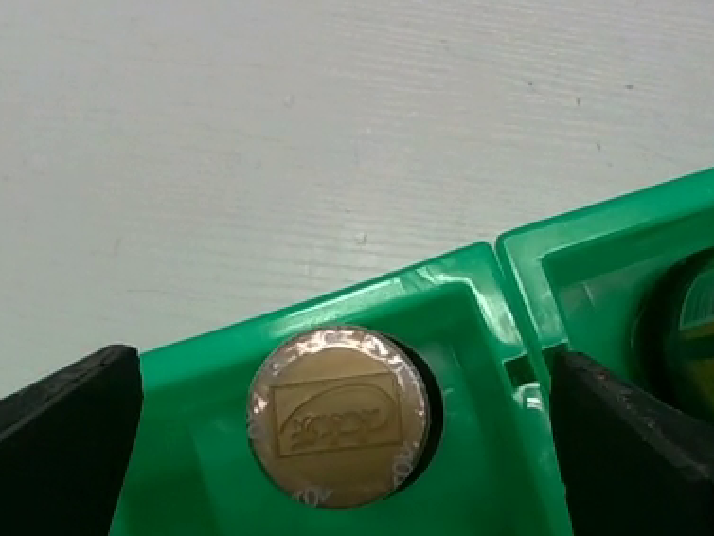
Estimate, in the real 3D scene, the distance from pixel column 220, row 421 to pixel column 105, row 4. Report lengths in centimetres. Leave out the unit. 17.3
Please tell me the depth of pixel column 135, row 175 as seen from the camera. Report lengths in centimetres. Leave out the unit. 28.5
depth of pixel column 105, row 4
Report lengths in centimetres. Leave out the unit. 30.0
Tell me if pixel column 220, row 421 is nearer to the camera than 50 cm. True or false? True
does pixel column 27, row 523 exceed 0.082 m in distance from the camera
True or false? True
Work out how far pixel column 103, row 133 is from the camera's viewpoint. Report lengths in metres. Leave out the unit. 0.290
